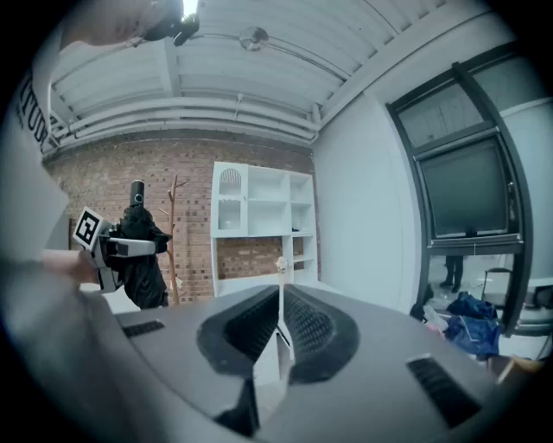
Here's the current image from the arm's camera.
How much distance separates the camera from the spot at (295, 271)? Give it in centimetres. 148cm.
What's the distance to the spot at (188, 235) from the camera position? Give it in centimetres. 114cm.
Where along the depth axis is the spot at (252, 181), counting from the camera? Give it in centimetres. 136cm.
